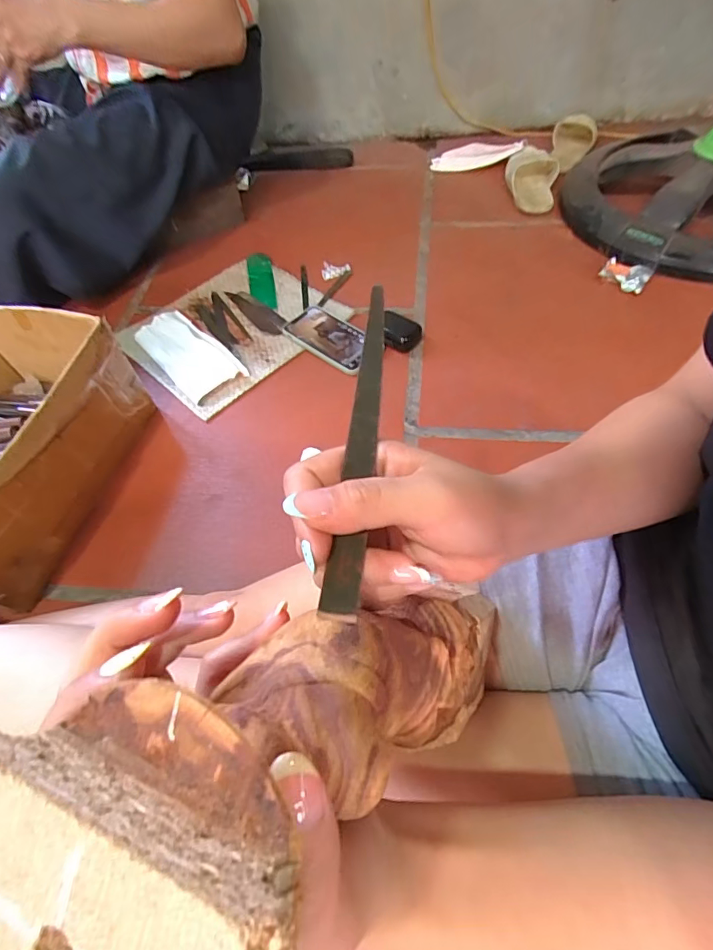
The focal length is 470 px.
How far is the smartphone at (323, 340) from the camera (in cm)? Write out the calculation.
Opposite edges: (286, 323), (359, 365)
Real size across the line of sight ≈ 13.1 cm
Apparent size = √((359 − 286)² + (365 − 323)²) = 84 px
Depth = focal length × real size / apparent size = 470 × 13.1 / 84 = 73.3 cm
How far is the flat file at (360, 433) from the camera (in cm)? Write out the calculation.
Opposite edges: (383, 291), (334, 615)
Real size across the line of sight ≈ 15.7 cm
Apparent size = √((383 − 334)² + (615 − 291)²) = 328 px
Depth = focal length × real size / apparent size = 470 × 15.7 / 328 = 22.5 cm
